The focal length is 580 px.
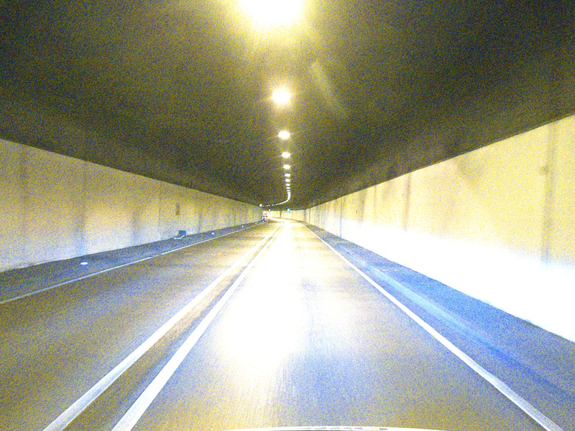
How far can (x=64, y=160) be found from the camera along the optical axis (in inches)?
624

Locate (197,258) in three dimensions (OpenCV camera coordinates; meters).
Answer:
(-3.27, 1.49, 21.20)

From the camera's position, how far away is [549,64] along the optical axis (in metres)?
7.71

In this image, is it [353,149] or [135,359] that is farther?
[353,149]

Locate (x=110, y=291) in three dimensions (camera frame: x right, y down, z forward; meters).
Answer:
(-3.58, 1.46, 11.94)

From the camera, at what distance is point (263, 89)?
16.2 meters

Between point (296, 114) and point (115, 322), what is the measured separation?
12.6m

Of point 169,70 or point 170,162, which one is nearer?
point 169,70

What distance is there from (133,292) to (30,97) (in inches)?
207

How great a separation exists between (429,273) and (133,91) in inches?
379

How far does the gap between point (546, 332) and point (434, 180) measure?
6.89 metres

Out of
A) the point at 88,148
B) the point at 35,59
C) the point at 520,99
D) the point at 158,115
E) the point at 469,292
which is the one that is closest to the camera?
the point at 520,99

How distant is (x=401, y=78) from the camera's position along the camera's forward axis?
1432cm

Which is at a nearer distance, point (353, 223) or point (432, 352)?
point (432, 352)

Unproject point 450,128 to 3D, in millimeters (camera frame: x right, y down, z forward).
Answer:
(3619, -1850, 12768)

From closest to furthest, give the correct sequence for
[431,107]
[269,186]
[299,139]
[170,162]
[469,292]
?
1. [469,292]
2. [431,107]
3. [299,139]
4. [170,162]
5. [269,186]

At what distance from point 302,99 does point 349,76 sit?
2.36 m

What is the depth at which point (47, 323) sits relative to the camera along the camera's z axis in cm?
833

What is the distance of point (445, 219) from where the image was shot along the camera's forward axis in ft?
42.0

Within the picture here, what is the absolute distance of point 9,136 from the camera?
41.7 ft

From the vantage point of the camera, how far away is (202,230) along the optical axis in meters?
40.6

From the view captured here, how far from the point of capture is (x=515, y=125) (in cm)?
884

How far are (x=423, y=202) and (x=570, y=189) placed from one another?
26.8 feet
